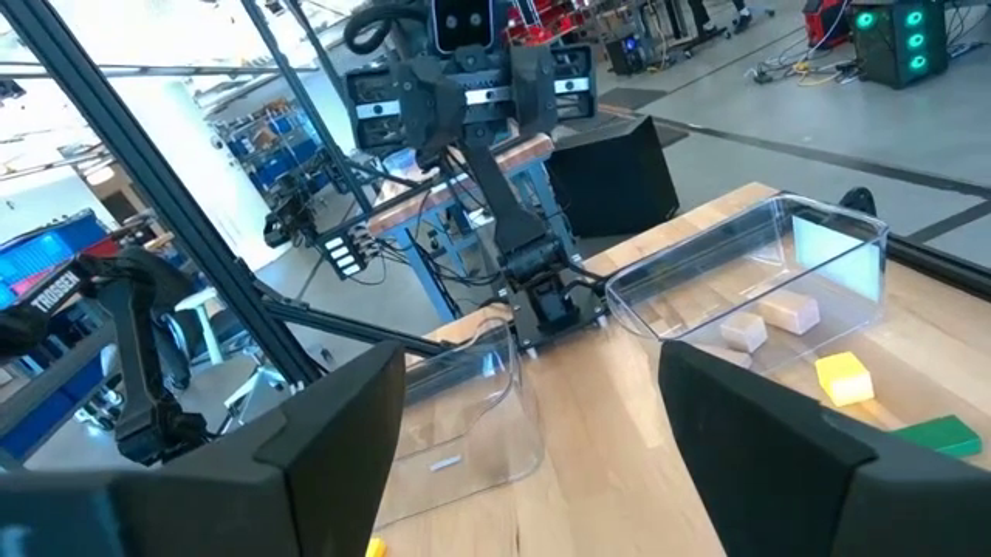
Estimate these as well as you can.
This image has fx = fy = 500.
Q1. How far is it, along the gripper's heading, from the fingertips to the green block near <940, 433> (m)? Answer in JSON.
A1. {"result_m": 0.199}

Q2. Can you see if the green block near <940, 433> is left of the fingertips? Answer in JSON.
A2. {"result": false}

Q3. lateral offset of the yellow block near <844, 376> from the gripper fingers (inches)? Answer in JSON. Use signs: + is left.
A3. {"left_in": -11.3}

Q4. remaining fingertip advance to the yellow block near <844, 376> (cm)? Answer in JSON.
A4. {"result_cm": 26.8}

